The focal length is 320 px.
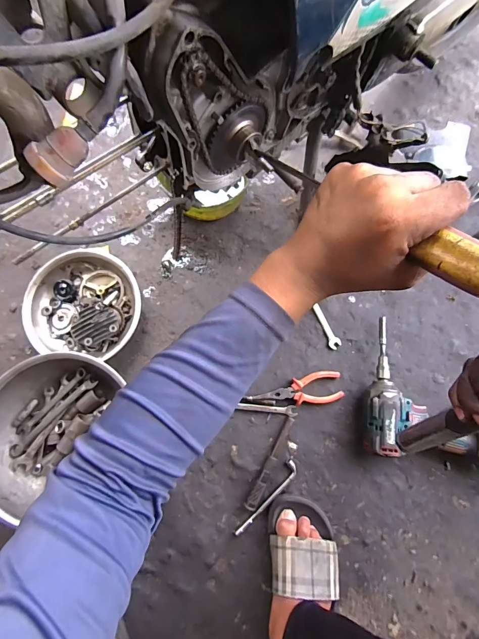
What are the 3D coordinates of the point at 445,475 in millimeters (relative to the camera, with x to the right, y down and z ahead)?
(357, 270, 554)

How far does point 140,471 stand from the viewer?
0.756 ft

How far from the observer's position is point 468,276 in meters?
0.183

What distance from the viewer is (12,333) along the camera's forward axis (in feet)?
2.009

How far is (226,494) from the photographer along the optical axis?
563mm

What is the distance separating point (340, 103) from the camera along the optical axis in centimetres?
40.7

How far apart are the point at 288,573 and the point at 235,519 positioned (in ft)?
0.374

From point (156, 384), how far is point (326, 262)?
15.4cm

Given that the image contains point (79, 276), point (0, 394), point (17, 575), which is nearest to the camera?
point (17, 575)

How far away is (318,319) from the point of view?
0.606 metres

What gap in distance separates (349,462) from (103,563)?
475 mm

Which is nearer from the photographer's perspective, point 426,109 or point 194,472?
point 194,472

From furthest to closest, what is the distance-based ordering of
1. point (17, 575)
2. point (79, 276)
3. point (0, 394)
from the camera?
point (79, 276)
point (0, 394)
point (17, 575)

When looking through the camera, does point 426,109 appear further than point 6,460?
Yes

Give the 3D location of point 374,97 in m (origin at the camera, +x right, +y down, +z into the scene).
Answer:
(0.290, -0.476, 0.685)

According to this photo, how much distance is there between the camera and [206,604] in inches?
20.93

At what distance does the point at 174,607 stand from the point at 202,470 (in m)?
0.217

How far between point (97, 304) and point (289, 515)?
50.5cm

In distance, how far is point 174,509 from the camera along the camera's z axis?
561 millimetres

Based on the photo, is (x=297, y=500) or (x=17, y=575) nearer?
(x=17, y=575)

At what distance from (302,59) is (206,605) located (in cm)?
73.4

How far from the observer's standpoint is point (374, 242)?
195mm

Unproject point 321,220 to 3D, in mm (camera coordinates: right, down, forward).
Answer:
(57, -70, 225)
